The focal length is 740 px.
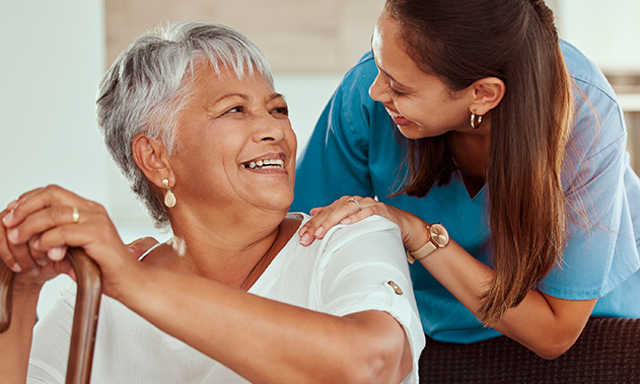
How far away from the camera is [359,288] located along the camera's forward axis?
918 mm

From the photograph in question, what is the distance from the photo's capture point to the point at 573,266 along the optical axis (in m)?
1.29

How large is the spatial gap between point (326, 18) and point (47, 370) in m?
2.99

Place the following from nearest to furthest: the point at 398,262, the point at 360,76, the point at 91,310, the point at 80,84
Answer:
the point at 91,310 → the point at 398,262 → the point at 360,76 → the point at 80,84

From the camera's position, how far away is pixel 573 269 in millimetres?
1287

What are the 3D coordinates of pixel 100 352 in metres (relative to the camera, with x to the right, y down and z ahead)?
(-0.35, 0.26, 1.18)

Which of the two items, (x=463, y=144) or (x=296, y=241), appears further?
(x=463, y=144)

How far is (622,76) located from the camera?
397 centimetres

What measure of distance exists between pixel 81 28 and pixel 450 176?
5.49 feet

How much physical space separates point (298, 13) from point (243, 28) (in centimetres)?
29

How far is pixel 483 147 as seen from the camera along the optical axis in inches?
54.7

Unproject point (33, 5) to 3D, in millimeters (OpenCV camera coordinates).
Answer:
(-998, -651, 2568)

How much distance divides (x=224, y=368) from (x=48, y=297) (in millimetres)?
1754

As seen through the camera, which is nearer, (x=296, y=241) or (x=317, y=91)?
(x=296, y=241)

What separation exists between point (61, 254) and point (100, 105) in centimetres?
58

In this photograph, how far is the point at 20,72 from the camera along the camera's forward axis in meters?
2.57

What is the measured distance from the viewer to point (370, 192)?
1644mm

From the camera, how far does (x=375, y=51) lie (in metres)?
1.28

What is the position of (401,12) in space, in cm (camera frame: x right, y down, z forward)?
(13, -29, 121)

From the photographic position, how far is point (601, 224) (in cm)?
128

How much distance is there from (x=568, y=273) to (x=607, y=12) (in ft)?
10.1

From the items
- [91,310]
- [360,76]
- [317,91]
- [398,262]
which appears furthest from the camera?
[317,91]
